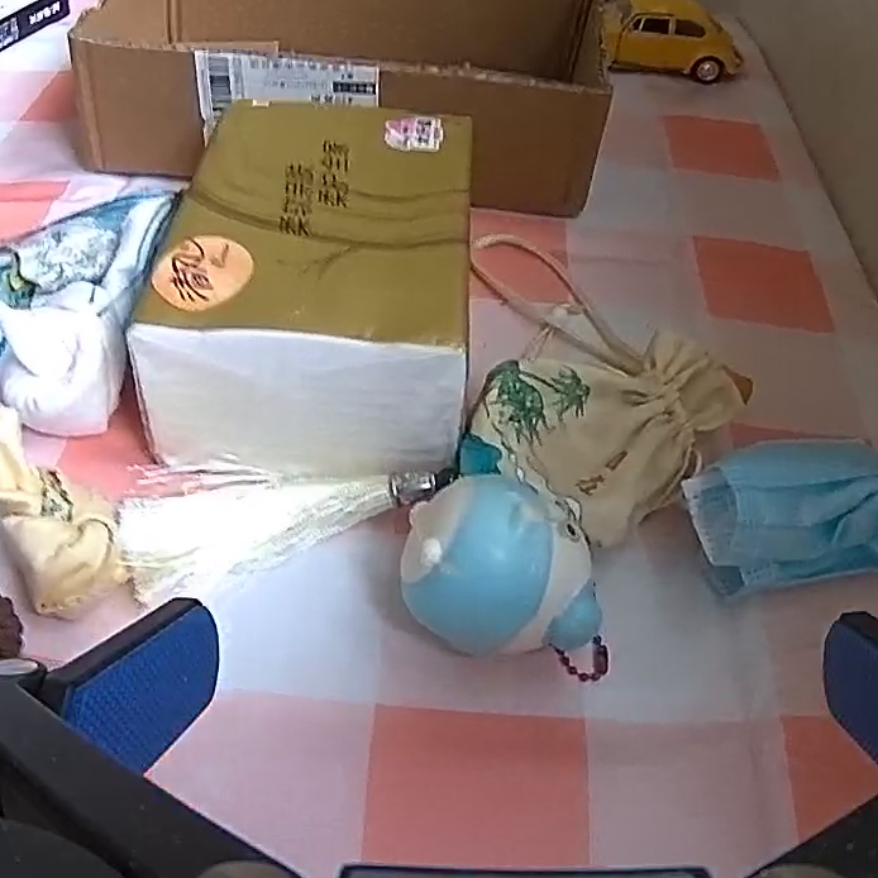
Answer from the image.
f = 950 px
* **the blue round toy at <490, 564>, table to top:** 45 mm
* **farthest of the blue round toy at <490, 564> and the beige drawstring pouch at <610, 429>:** the beige drawstring pouch
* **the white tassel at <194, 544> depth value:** 265 mm
